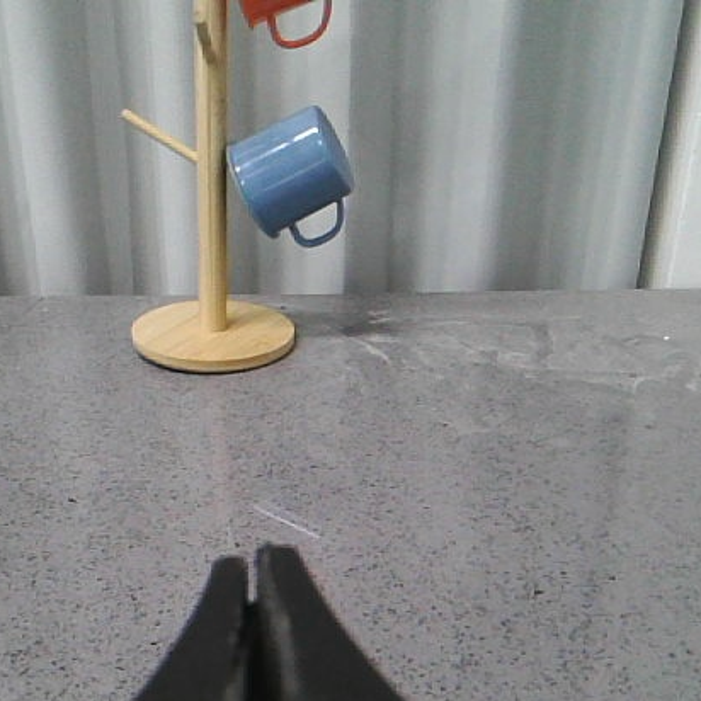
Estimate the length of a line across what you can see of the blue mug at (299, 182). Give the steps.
Real size ≈ 7.5 cm
Edges: (249, 207), (347, 160)
Apparent size = sqrt((347 - 249)^2 + (207 - 160)^2) = 109 px
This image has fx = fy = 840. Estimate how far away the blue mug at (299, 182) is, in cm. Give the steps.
Depth = focal length * real size / apparent size = 840 * 7.5 / 109 = 57.8 cm
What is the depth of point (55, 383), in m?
0.587
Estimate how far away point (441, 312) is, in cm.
70.8
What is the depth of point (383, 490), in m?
0.446
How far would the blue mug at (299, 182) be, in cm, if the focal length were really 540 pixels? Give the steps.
Depth = focal length * real size / apparent size = 540 * 7.5 / 109 = 37.2 cm
